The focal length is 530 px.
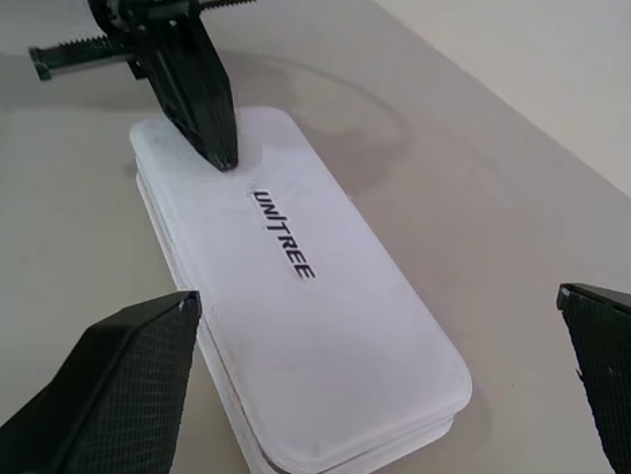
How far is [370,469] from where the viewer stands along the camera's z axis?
18.5 cm

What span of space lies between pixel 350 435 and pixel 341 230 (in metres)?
0.098

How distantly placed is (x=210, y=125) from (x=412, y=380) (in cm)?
15.1

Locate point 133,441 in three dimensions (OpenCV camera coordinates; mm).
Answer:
(-24, 27, 70)

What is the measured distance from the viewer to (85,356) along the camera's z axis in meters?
0.070

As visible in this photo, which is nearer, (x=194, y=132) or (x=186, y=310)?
(x=186, y=310)

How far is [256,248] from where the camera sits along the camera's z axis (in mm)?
224

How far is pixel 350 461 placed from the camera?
170 mm

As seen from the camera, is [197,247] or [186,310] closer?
[186,310]

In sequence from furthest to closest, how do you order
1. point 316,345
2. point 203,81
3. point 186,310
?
point 203,81
point 316,345
point 186,310

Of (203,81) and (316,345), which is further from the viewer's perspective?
(203,81)

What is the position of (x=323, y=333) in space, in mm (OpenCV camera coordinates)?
(3, 36, 194)

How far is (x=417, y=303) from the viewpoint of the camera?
21.1cm

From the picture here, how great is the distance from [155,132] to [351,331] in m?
0.153

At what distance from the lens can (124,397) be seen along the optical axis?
0.068 meters

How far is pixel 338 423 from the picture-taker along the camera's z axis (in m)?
0.168

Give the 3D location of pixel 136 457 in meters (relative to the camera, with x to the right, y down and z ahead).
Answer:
(-0.024, 0.030, 0.071)

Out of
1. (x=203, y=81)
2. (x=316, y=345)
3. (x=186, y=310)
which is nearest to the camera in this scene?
(x=186, y=310)

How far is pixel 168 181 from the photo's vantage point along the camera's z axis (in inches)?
9.90

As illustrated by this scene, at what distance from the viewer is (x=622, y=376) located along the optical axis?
77 millimetres

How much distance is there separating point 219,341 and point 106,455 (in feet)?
0.415

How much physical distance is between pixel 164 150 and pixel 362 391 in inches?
6.27

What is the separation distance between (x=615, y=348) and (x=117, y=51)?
263 mm
